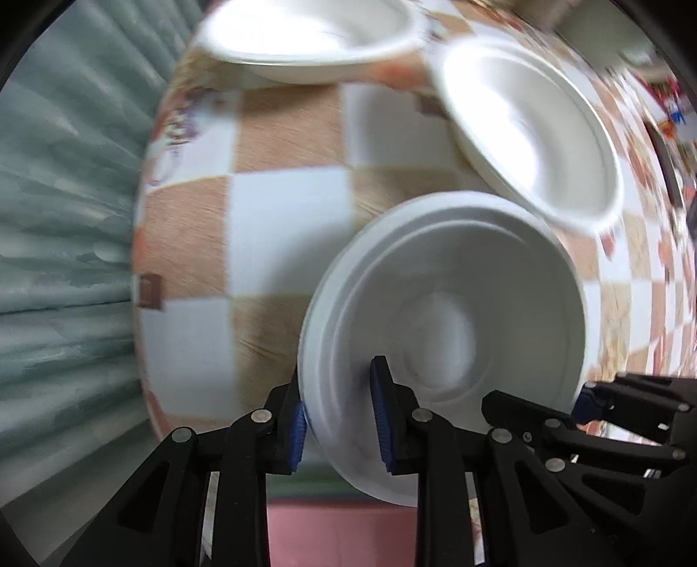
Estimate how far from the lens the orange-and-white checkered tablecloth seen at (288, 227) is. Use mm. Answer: The camera is 124 mm from the orange-and-white checkered tablecloth seen at (288, 227).
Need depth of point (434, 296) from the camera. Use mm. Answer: Depth: 118 mm.
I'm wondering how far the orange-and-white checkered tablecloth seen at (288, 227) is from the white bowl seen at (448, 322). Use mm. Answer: Roughly 88 mm.
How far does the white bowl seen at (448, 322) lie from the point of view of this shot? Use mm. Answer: 119 mm.
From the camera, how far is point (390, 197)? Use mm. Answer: It's 125 mm away.
